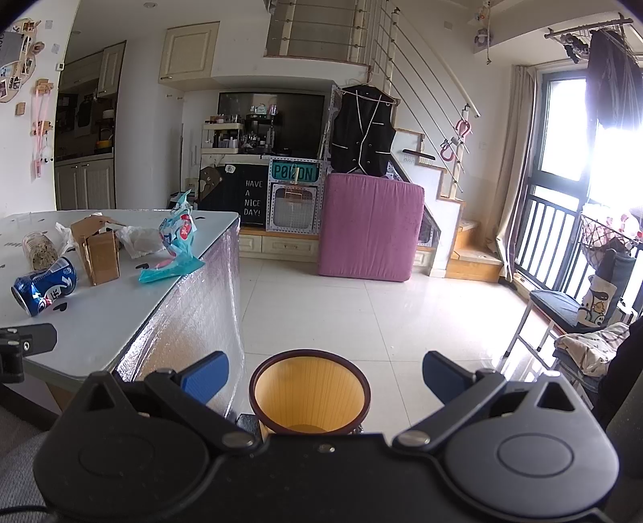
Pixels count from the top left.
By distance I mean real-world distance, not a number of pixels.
The distance from the spot at pixel (529, 275) to the spot at pixel (103, 354) is 9.7 feet.
The spot at pixel (478, 250) and the spot at pixel (237, 159) are 7.5 feet apart.
The spot at pixel (362, 341) lies at a distance from the spot at pixel (418, 150) of about 4.8 feet.
Given the spot at pixel (362, 341) and the spot at pixel (418, 150), the farther one from the lens is the spot at pixel (418, 150).
The additional distance from the camera to the spot at pixel (345, 336), beyond the spot at pixel (103, 354), is 4.5 feet.
